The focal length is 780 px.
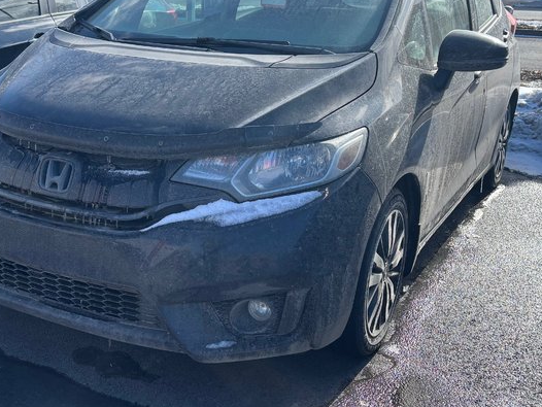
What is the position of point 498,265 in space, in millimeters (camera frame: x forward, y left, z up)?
(4540, -1287, -350)

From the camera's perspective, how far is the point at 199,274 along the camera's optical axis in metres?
2.66

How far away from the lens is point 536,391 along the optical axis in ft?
10.8

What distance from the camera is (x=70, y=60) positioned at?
3383 millimetres

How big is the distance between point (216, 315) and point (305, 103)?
2.80 feet

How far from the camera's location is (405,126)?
330 cm

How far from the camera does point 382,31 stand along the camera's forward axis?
11.4 feet

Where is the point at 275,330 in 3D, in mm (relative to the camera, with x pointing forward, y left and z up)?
(2807, -15, -454)

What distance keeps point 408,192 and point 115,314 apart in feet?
4.78

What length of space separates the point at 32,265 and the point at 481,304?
90.5 inches

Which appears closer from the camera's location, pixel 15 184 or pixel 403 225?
pixel 15 184

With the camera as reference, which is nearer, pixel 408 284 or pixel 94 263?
pixel 94 263

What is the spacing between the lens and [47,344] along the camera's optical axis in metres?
3.36

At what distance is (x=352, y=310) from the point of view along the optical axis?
3115mm

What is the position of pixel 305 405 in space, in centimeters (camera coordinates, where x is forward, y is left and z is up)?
(305, -13, -78)

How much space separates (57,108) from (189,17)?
49.5 inches

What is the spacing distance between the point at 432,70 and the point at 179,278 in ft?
5.78

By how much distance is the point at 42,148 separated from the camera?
2868 mm

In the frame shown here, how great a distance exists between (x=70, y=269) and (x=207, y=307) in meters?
0.52

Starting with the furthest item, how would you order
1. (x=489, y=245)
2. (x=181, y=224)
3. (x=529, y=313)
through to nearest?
(x=489, y=245) → (x=529, y=313) → (x=181, y=224)

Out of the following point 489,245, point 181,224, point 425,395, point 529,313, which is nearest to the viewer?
point 181,224

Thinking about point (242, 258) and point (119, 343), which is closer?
point (242, 258)

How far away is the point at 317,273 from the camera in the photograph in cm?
276
